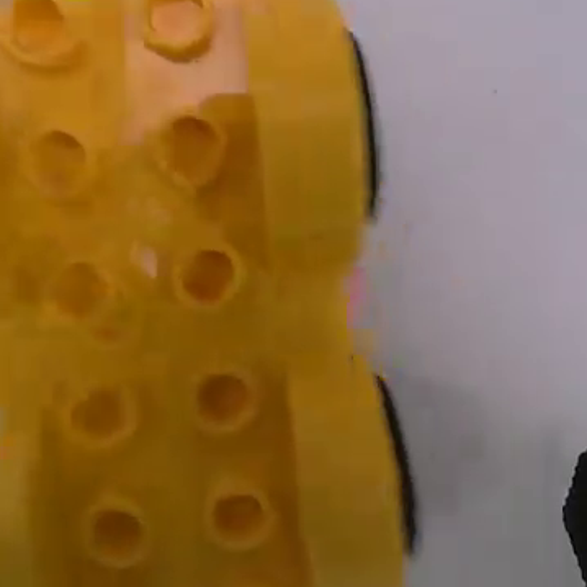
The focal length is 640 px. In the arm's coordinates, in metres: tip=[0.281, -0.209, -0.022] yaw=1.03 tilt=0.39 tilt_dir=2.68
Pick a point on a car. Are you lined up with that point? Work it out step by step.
Car: pixel (152, 381)
Going straight down, the gripper lands at: (265, 488)
Gap right in the image ≈ -0.013 m
Gap up in the image ≈ 0.020 m
Image right, in the arm's axes = (cos(yaw), sin(yaw)) = (cos(1.03), sin(1.03)) = (0.515, 0.857)
Image up, in the arm's axes = (-sin(yaw), cos(yaw)) = (-0.857, 0.515)
Move = gap right × image right + gap up × image up = -0.013 × (0.515, 0.857) + 0.020 × (-0.857, 0.515) = (-0.024, -0.001) m
Goal = tip + move = (0.281, -0.209) + (-0.024, -0.001) = (0.257, -0.210) m
Distance to move = √((-0.024)² + (-0.001)²) = 0.024 m
Lined up (within 0.02 m)? 0.024 ≥ 0.02, so no
